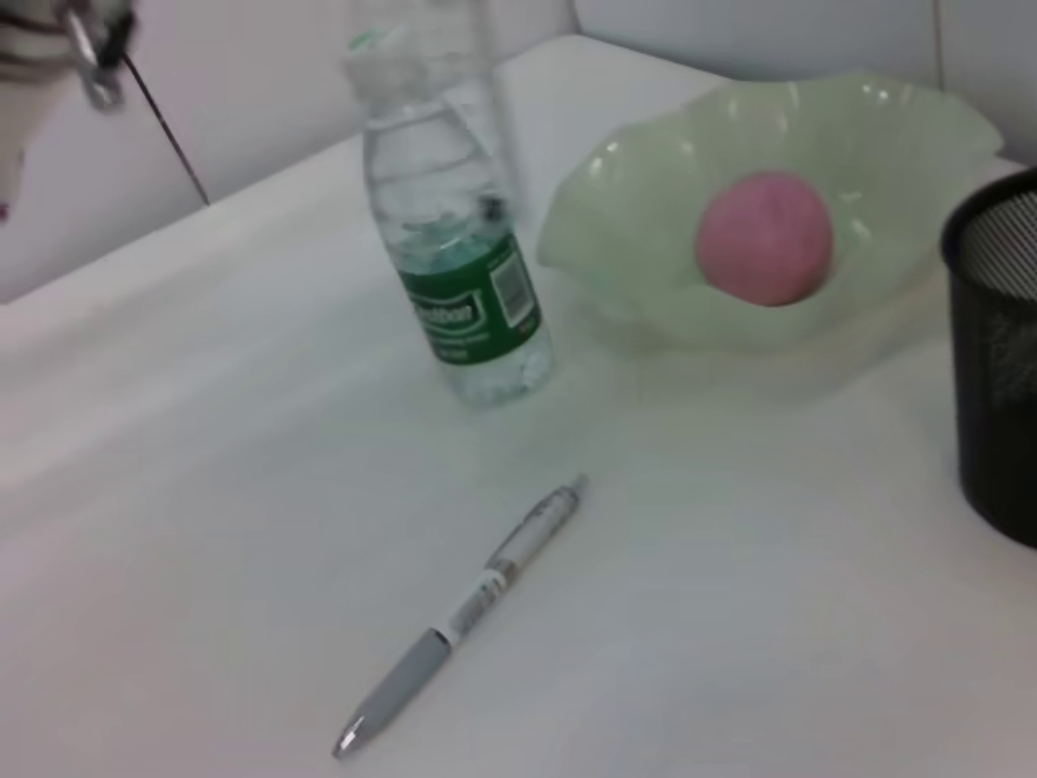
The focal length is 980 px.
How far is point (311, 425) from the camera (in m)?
0.524
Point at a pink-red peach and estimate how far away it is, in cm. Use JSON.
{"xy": [765, 239], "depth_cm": 45.1}
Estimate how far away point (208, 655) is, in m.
0.412
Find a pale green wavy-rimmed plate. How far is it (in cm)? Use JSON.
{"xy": [908, 98], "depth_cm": 50.6}
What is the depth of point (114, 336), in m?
0.680
